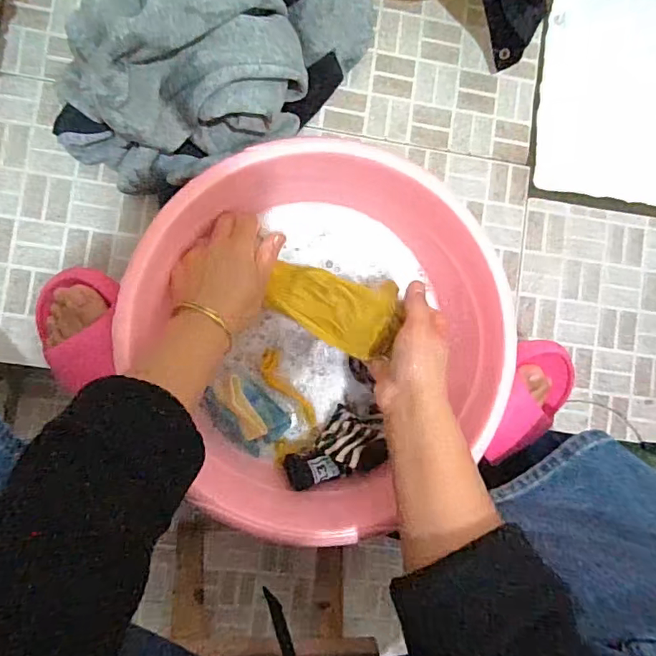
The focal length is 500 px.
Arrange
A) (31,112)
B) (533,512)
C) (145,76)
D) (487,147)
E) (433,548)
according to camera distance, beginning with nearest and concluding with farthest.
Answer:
(433,548)
(145,76)
(533,512)
(31,112)
(487,147)

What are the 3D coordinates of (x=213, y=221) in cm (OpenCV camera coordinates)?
(-10.5, -9.8, 45.7)

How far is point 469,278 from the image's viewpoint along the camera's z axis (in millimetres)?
470

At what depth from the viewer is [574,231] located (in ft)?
1.940

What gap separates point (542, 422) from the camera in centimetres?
51.6

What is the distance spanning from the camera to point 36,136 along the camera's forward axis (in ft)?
1.676

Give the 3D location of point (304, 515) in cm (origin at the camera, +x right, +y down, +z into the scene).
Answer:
(-2.0, 15.9, 43.4)

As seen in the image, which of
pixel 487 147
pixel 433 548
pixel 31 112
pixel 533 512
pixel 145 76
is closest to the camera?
pixel 433 548

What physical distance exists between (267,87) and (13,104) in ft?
0.935

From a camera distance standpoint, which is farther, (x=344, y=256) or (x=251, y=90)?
(x=344, y=256)

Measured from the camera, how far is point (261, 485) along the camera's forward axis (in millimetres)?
473

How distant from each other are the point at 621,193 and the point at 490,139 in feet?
1.244

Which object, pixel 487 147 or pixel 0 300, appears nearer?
pixel 0 300

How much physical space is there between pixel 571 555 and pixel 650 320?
13.63 inches

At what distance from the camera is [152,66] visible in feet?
1.298

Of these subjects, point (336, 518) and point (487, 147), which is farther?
point (487, 147)

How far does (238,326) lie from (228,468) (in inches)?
5.65

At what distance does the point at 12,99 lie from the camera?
499 millimetres

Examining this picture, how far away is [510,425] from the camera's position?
1.678ft

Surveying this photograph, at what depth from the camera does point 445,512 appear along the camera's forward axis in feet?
1.166

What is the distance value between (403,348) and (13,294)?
0.402 meters

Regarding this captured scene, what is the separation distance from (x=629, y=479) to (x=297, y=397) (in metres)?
0.300

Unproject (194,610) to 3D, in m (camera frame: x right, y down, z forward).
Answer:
(-0.150, 0.315, 0.568)
